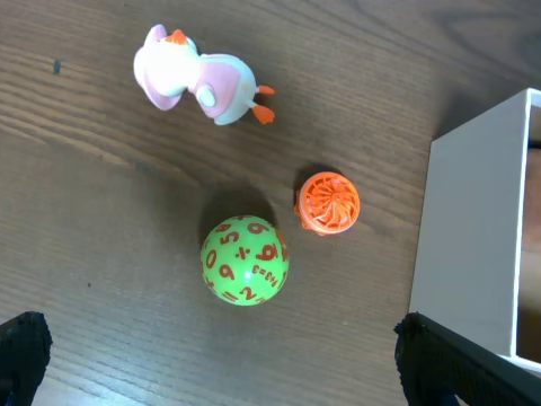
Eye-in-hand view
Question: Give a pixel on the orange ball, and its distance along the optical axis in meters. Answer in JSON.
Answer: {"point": [329, 202], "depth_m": 0.300}

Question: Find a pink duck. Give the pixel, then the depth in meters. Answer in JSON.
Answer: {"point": [191, 87], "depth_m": 0.299}

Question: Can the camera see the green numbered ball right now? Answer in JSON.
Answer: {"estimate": true}

